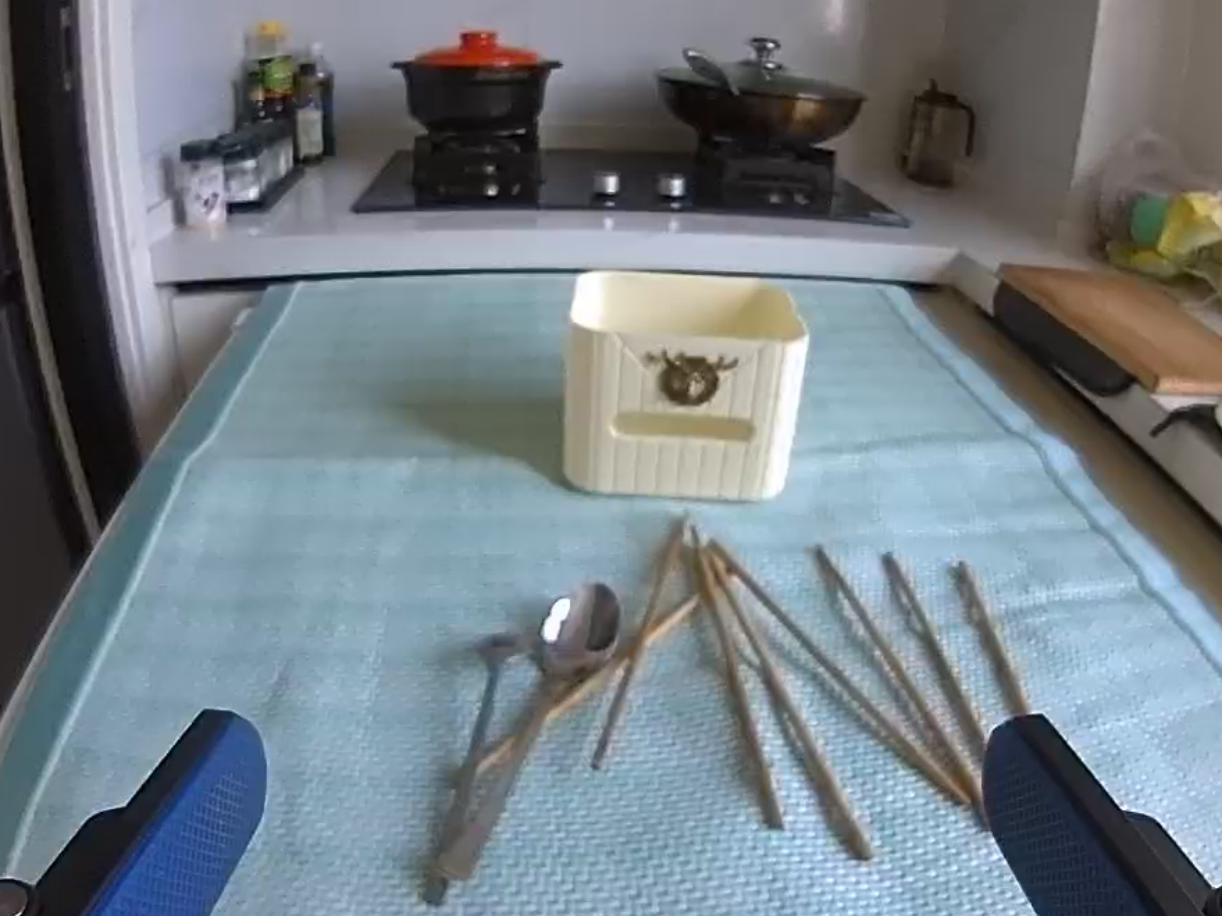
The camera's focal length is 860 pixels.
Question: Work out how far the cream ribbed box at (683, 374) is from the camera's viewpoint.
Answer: That's 56.0 cm.

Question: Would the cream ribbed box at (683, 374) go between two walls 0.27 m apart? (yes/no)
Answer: Yes.

